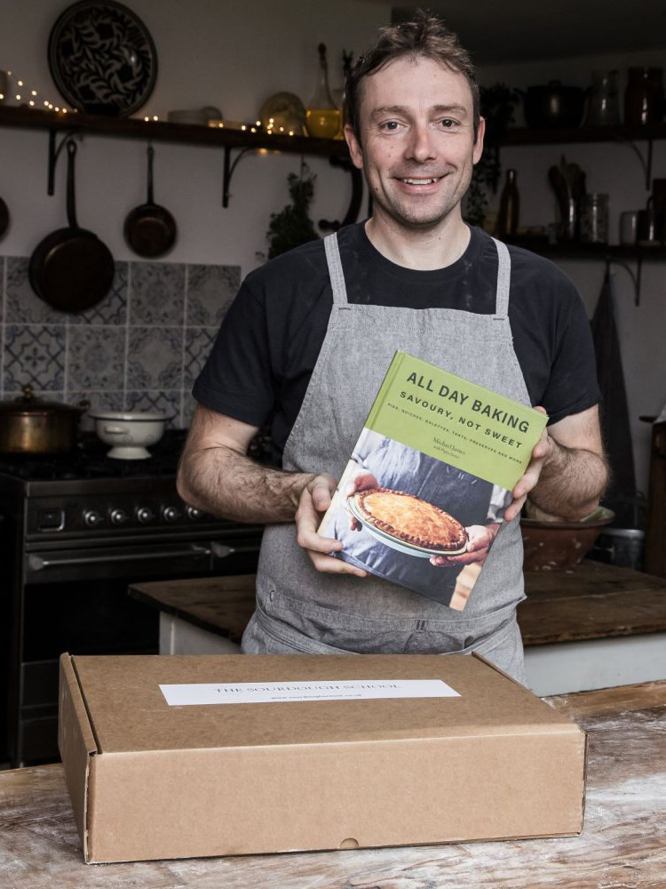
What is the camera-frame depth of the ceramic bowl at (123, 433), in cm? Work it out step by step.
Opposite edges: (91, 420), (167, 420)
Actual span across the line of sight: about 23.4 cm
Span in the image = 167 - 91 = 76 px
Focal length: about 1450 px
Distance from the camera = focal length * actual span / span in the image = 1450 * 23.4 / 76 = 446.4 cm
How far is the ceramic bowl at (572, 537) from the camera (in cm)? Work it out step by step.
Opposite edges: (519, 522), (611, 522)
Actual span across the line of sight: about 20.9 cm
Span in the image = 611 - 519 = 92 px
Distance from the camera = focal length * actual span / span in the image = 1450 * 20.9 / 92 = 329.4 cm
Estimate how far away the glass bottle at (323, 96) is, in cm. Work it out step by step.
Opposite edges: (324, 44), (323, 139)
Actual span across the line of sight: about 34.1 cm
Span in the image = sqrt((324 - 323)^2 + (139 - 44)^2) = 95 px
Distance from the camera = focal length * actual span / span in the image = 1450 * 34.1 / 95 = 520.5 cm
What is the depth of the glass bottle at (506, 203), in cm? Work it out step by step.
Opposite edges: (516, 170), (503, 239)
Actual span across the line of sight: about 31.7 cm
Span in the image = sqrt((516 - 503)^2 + (239 - 170)^2) = 70 px
Distance from the camera = focal length * actual span / span in the image = 1450 * 31.7 / 70 = 656.6 cm
